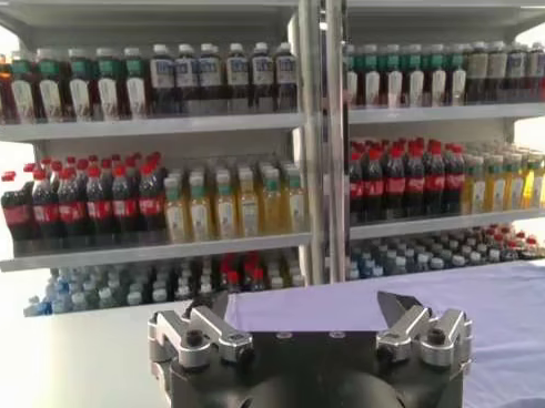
I'd like to know the distance between the spot at [98, 141] and the spot at [238, 172]. I need it in cm. Roughly is fine.
=> 56 centimetres
Figure out whether the spot at [238, 172] or the spot at [239, 159] is nearer the camera.
=> the spot at [238, 172]
how far between the spot at [375, 65] and the spot at [367, 297]
I need it in cm. Roughly is fine.
=> 84 centimetres
Say how far the spot at [437, 47] is from the spot at [239, 159]. I need it in cm. Roughly is fine.
=> 77 centimetres
